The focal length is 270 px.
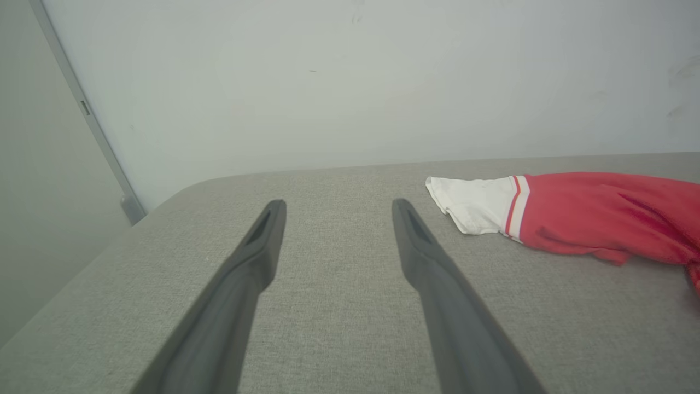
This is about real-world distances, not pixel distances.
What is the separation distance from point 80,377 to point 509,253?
397mm

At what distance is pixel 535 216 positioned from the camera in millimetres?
263

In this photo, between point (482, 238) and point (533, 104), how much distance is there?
1.616ft

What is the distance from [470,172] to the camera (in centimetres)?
42.6

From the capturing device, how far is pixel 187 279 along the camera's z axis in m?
0.282

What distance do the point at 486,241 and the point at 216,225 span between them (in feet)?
1.108

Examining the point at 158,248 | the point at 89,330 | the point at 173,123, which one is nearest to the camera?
the point at 89,330

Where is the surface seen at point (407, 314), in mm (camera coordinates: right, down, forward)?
(50, 103, 221)

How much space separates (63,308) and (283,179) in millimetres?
323

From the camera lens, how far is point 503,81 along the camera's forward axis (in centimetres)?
58.0

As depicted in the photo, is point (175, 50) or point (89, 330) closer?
point (89, 330)

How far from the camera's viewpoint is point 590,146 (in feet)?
2.072

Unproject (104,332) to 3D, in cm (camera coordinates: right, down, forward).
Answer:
(-22.7, 13.3, 23.9)

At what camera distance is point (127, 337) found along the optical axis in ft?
0.760

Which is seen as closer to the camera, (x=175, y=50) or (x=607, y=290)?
(x=607, y=290)

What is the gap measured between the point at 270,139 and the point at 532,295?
62.4 cm

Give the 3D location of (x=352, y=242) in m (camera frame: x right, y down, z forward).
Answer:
(0.006, 0.058, 0.300)

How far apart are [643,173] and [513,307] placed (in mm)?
366

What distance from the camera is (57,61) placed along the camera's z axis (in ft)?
1.909

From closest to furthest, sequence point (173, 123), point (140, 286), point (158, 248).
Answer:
point (140, 286)
point (158, 248)
point (173, 123)

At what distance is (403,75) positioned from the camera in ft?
1.934

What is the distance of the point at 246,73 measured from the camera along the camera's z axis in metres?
0.612
